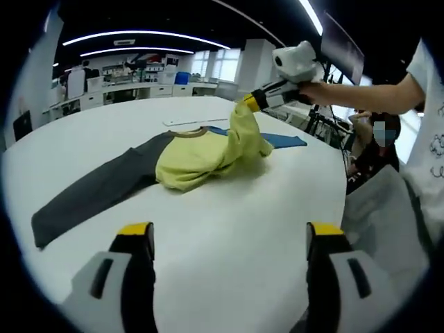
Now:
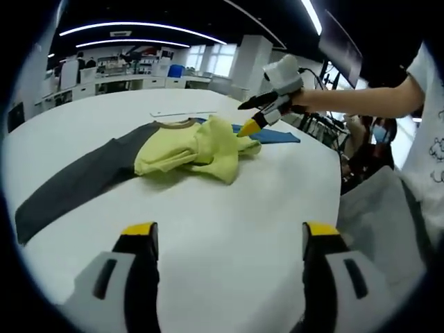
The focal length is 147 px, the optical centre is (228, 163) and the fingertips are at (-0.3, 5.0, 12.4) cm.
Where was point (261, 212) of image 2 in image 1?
[272, 213]
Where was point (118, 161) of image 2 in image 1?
[139, 169]
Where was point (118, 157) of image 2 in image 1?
[138, 166]
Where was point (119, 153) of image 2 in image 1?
[139, 162]
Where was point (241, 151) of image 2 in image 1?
[252, 156]
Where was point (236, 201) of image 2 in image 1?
[247, 205]
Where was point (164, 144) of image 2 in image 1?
[181, 152]
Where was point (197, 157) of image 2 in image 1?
[213, 164]
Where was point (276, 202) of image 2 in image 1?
[285, 203]
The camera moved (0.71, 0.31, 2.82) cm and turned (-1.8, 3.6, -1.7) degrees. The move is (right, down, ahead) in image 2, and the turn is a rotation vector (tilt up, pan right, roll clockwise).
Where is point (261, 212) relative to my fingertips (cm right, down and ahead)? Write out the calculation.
Match in image 1: (272, 213)
Lens distortion: small
With the camera's turn undone = (272, 213) rotated by (1.8, -3.6, 1.7) degrees = (260, 208)
Parallax in y = 208 - 212 = -4 px, too small to triangulate
Depth by eye ~ 21.9 cm
Right of the camera ~ 5.3 cm
Down from the camera ~ 7.7 cm
Offset = (right, down, depth) - fingertips = (5.3, 7.7, 21.9) - (-0.3, 5.0, 12.4) = (5.6, 2.7, 9.5) cm
Would closing now pinch that exact spot? no
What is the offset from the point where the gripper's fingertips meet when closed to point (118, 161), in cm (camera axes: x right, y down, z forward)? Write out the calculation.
Match in image 1: (139, 169)
Lens distortion: too large to triangulate
Depth by eye ~ 21.0 cm
Right of the camera ~ -19.7 cm
Down from the camera ~ -0.3 cm
Offset = (right, down, depth) - fingertips = (-19.7, -0.3, 21.0) - (-0.3, 5.0, 12.4) = (-19.4, -5.3, 8.6) cm
Would closing now pinch that exact spot? no
